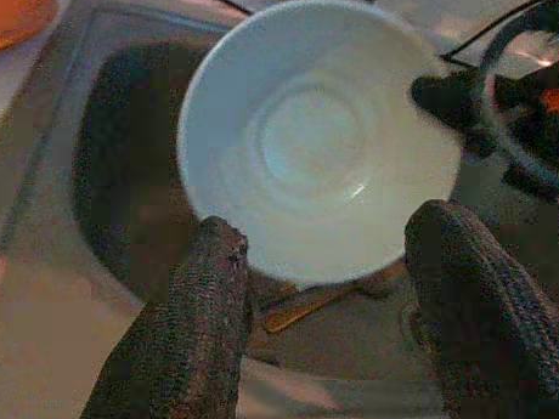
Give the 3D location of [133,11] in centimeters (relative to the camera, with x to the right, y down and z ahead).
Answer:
(-12.7, -17.2, 42.5)

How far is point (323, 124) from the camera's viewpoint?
0.305m

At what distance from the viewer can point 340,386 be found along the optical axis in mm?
183

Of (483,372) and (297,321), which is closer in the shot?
(483,372)

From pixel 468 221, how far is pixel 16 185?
19.8 cm

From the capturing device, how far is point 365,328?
46.9 cm

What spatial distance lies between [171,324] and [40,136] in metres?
0.220

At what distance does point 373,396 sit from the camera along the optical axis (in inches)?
7.20

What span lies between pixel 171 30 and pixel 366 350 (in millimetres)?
332

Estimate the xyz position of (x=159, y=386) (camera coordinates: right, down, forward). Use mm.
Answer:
(-15, 22, 60)

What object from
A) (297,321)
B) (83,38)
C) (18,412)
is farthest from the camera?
(297,321)

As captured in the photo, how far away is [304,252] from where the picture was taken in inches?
11.77

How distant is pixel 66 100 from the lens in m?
0.288

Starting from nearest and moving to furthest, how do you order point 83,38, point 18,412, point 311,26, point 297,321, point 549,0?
point 18,412 → point 549,0 → point 311,26 → point 83,38 → point 297,321

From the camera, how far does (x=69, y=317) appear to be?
17.1 centimetres

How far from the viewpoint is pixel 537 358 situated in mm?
60

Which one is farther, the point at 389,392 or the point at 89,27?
the point at 89,27

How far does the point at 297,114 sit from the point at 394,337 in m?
0.270

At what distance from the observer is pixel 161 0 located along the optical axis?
0.472 m

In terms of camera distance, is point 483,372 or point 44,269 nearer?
point 483,372

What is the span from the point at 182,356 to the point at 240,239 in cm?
3.3

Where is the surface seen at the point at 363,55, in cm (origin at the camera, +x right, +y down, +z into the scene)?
(4.8, -8.8, 28.0)

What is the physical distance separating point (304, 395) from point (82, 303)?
0.087m
